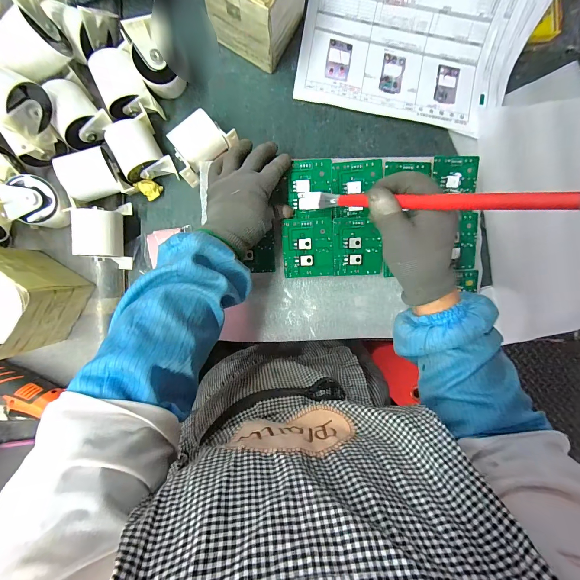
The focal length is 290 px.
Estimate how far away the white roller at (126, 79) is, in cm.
41.7
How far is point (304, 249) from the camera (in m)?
0.41
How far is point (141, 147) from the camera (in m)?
0.39
